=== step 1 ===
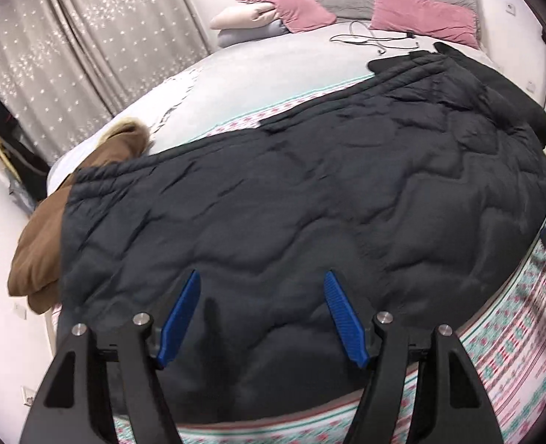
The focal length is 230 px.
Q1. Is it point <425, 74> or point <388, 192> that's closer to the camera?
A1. Point <388, 192>.

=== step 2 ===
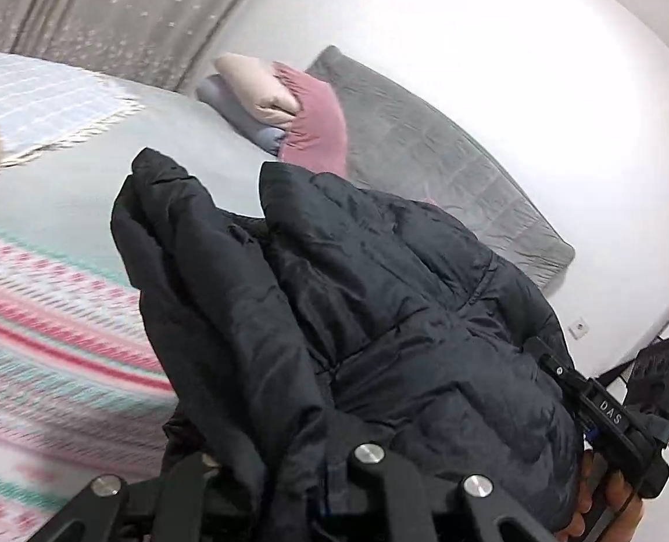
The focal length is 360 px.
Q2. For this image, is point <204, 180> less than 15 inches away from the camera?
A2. No.

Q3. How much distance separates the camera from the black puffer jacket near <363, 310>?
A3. 5.5 inches.

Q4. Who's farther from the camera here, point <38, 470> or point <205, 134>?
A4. Point <205, 134>.

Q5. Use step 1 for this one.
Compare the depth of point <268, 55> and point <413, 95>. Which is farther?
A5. Point <268, 55>.

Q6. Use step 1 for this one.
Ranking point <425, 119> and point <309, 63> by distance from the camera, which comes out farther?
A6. Point <309, 63>.

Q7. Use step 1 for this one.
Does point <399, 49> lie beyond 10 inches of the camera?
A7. Yes.

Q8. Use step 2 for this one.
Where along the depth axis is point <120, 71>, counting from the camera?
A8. 69.1 inches.

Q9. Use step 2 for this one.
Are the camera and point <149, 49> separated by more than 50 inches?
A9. Yes.

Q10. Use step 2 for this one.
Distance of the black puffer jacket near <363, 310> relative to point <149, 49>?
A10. 99.8 inches.

